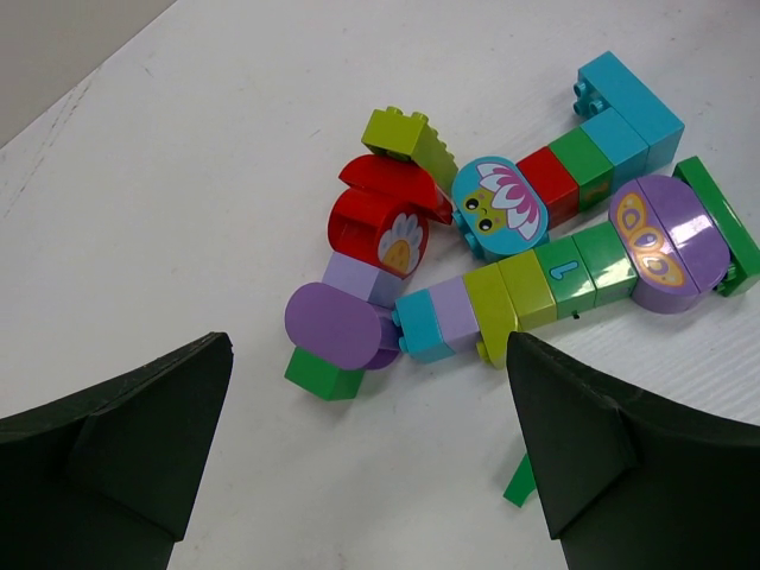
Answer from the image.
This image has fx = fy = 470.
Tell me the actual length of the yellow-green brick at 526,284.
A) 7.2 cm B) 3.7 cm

B

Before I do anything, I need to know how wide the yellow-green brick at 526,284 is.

1.8 cm

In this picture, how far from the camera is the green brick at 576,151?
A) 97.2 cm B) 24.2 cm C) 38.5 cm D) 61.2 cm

B

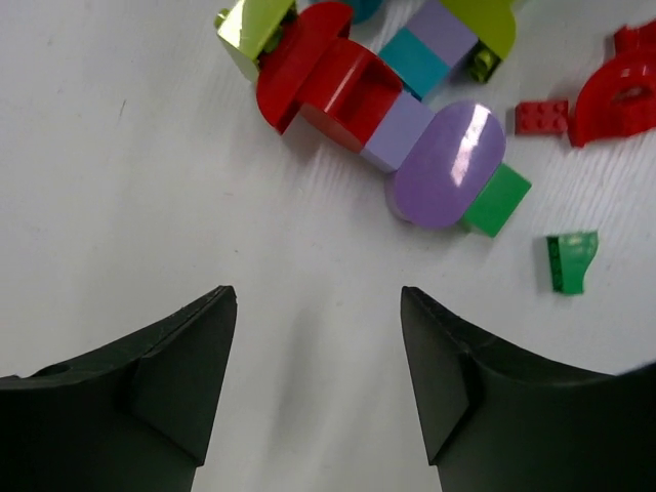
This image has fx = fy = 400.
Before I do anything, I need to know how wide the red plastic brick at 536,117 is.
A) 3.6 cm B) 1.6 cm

B

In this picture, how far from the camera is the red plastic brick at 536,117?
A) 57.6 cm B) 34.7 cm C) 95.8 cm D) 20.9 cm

D

